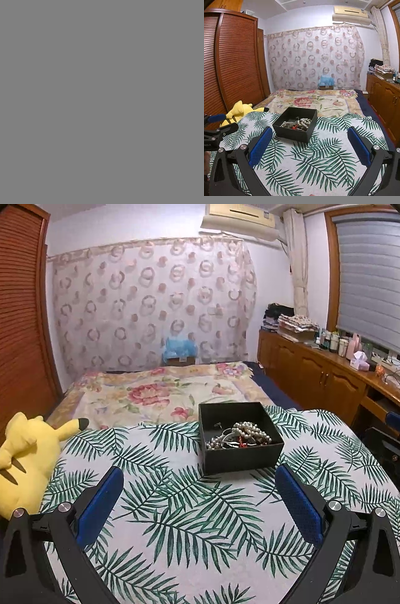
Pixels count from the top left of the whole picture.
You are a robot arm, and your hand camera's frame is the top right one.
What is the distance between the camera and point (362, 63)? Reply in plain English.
1.68 m from the camera.

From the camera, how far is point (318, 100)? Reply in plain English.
Looks like 1.22 m.

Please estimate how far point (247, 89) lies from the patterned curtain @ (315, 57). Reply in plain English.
About 1.54 m.

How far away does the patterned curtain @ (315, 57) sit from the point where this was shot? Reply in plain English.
1.95 m or so.

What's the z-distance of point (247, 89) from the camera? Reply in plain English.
Around 1.13 m.

